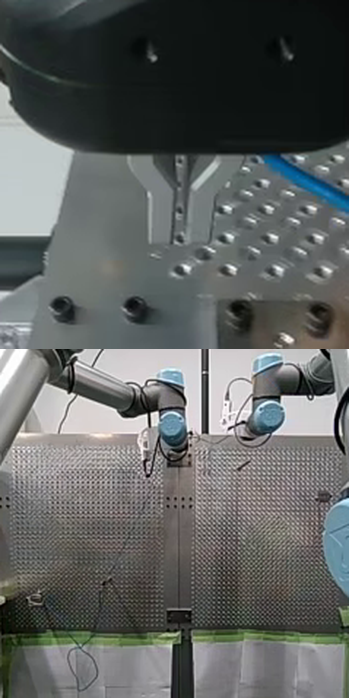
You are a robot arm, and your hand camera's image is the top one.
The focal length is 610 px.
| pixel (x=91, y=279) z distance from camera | 10 inches. |
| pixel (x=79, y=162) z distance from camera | 13 inches. |
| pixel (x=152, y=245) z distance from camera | 11 inches. |
